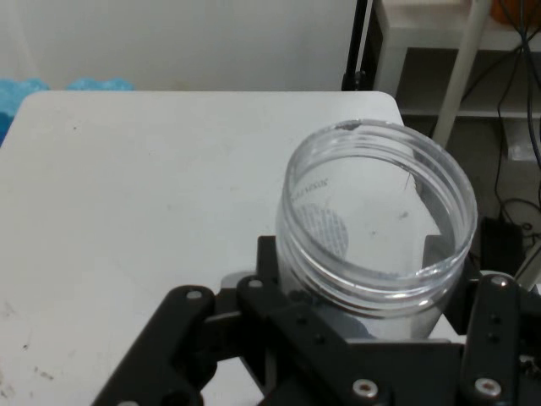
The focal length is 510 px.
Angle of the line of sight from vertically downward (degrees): 43 degrees
